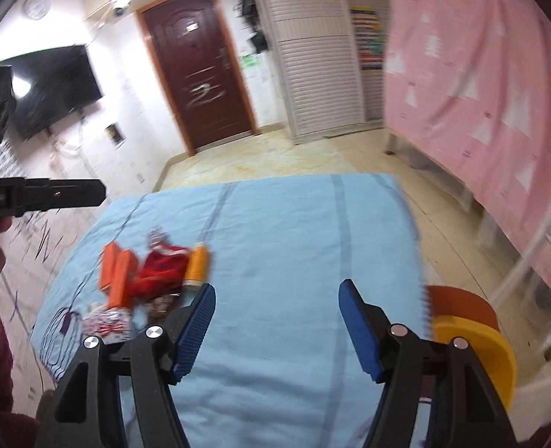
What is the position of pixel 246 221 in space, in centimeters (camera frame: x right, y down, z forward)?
(-3.6, -0.3, 28.6)

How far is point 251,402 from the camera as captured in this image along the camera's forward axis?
5.17 inches

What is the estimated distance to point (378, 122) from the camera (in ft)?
6.863

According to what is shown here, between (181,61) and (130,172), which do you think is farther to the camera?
(181,61)

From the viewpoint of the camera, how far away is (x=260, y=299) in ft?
0.662

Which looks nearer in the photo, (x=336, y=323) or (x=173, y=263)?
(x=336, y=323)

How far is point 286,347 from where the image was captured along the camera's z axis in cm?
16.3

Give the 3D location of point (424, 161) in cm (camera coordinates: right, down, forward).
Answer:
(118.0, -49.8, 148.8)

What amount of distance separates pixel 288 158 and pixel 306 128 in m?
0.401

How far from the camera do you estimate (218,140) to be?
2579mm

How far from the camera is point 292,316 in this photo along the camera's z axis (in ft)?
0.598

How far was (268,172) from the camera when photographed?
1.869 m

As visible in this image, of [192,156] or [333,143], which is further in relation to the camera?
[192,156]

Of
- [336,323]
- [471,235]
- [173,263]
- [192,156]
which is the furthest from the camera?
[192,156]

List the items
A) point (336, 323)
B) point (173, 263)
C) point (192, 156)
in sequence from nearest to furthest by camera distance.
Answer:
point (336, 323)
point (173, 263)
point (192, 156)

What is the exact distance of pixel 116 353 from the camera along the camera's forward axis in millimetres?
62

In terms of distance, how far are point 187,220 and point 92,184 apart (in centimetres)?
19.9

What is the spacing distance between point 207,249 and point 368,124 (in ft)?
7.761

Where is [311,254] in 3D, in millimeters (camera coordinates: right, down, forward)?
(36, 30, 227)

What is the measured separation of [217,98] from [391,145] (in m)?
1.879

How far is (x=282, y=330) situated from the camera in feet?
0.573

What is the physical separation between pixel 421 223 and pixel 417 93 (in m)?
0.838

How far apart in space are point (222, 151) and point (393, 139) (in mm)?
1780
